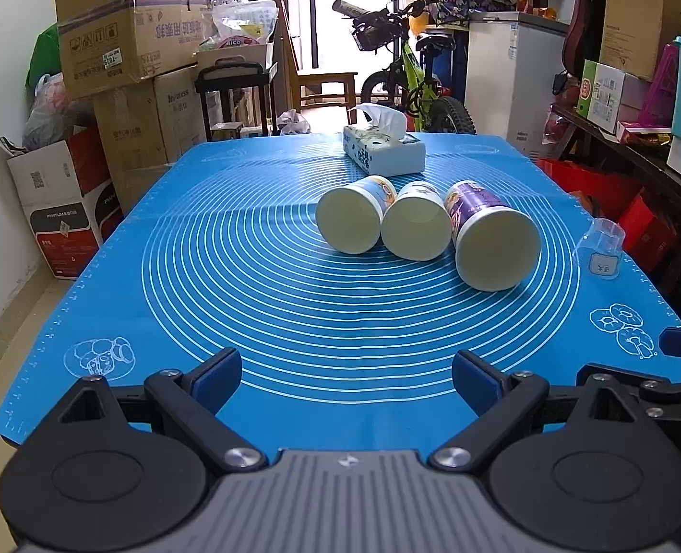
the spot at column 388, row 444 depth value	0.206 meters
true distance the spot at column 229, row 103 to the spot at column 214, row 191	0.856 meters
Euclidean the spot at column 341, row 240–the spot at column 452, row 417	0.205 meters
